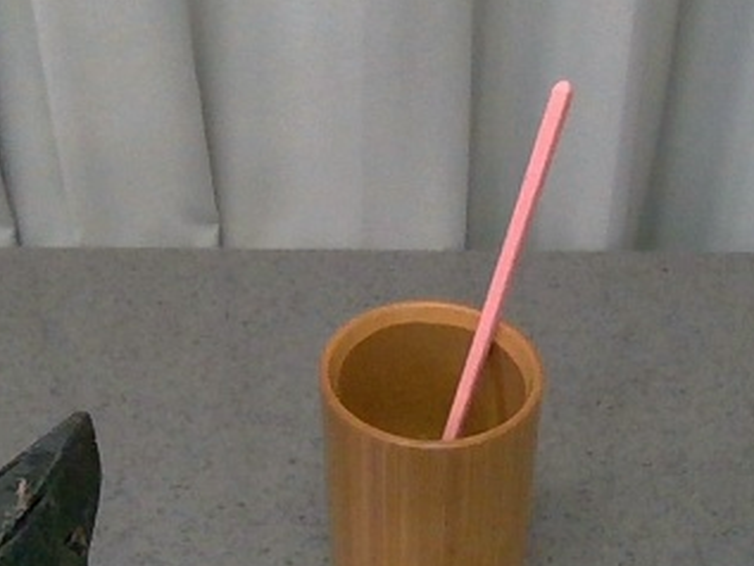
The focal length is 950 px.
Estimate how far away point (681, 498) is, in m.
0.464
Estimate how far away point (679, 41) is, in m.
0.644
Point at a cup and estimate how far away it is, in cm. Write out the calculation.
Pixel: (429, 512)
Endpoints: (329, 488), (531, 488)
Size in pixels = 531 - 329 = 202 px
Physical size ≈ 7.4 cm
Depth = focal length * physical size / size in pixels = 950 * 7.4 / 202 = 34.8 cm
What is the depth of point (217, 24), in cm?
60.0
